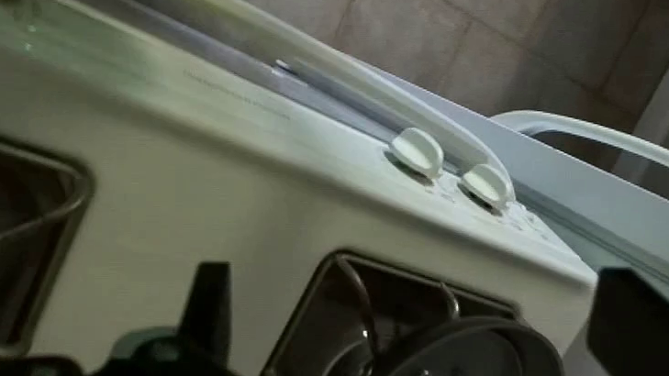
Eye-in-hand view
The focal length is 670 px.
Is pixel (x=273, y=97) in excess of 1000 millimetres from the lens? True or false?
False.
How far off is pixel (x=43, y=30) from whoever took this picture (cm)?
35.5
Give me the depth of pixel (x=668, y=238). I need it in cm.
58.0
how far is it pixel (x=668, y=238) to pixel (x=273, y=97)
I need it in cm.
35.2
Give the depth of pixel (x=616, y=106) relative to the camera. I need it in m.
1.806
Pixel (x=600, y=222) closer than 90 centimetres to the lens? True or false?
True.
